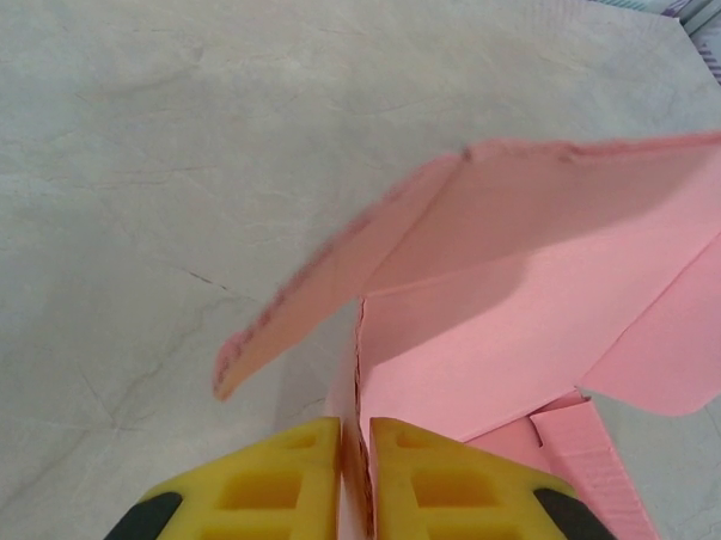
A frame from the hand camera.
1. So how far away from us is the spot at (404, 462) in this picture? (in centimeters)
Looks like 7.1 centimeters.
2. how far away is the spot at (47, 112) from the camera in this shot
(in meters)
It's 0.212 meters away.
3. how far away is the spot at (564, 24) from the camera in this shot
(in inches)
The depth is 17.6 inches.
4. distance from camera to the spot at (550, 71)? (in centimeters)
Maybe 40.0 centimeters.
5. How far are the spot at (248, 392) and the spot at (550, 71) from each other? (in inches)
Best guess: 14.4 inches.
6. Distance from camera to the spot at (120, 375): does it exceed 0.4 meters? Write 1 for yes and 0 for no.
0
